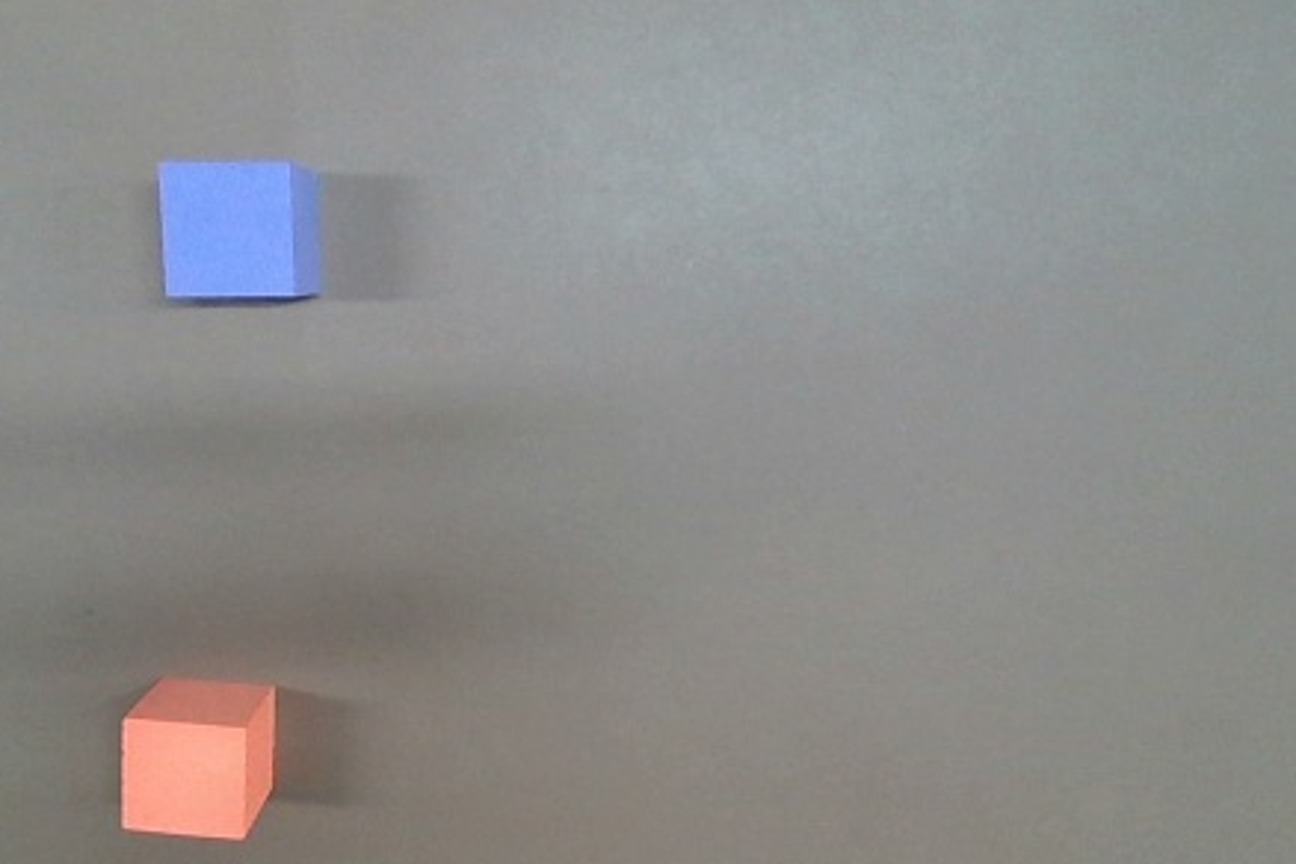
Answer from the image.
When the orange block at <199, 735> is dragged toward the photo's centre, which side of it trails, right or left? left
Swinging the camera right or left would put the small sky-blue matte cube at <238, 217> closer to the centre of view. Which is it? left
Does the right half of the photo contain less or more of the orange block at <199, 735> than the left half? less
